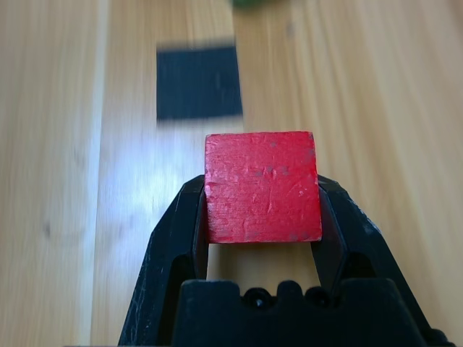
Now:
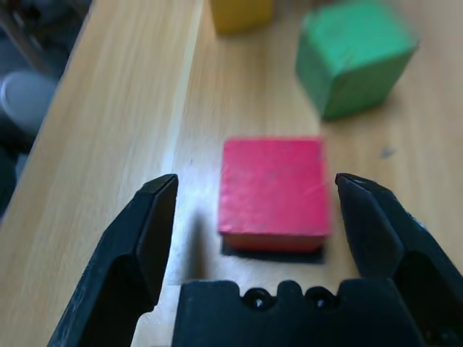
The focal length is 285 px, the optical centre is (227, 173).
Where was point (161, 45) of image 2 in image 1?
out of view
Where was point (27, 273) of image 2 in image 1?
out of view
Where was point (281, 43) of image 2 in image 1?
out of view
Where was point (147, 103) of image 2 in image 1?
[77, 11]
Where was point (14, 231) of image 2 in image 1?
out of view
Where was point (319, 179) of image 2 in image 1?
moved
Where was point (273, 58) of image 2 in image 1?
out of view
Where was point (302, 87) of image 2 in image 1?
out of view
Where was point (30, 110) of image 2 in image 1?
out of view
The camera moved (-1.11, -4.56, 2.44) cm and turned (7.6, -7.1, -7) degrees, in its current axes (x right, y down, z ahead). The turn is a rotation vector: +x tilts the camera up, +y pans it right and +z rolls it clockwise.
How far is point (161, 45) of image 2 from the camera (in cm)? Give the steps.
In image 1: out of view, so can't triangulate
Depth by eye ≈ 20.6 cm
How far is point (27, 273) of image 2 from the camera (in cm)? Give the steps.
In image 1: out of view, so can't triangulate
Depth by eye ≈ 14.3 cm
